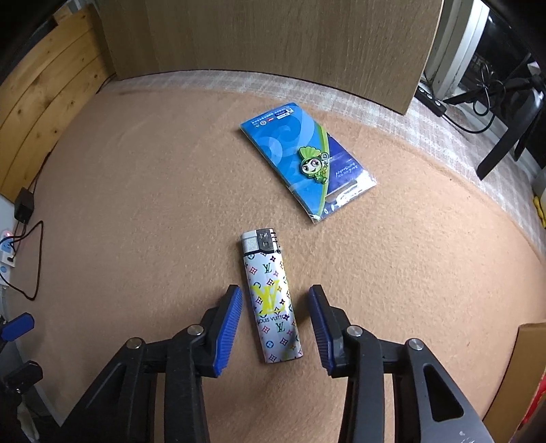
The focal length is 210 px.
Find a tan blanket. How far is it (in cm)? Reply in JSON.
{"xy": [137, 204], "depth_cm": 15.7}
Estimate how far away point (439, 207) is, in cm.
13.5
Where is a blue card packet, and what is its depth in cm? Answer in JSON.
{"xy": [304, 161], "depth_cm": 14.5}
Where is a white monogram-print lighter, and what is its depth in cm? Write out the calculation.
Position in the image: (272, 300)
Endpoints: (251, 299), (289, 291)
Apparent size = √((289 - 251)² + (299 - 291)²) = 39 px
Real size ≈ 2.2 cm
Distance from the camera = focal length · real size / apparent size = 210 · 2.2 / 39 = 11.8 cm
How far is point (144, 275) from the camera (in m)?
0.137
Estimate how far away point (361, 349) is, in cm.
6.3
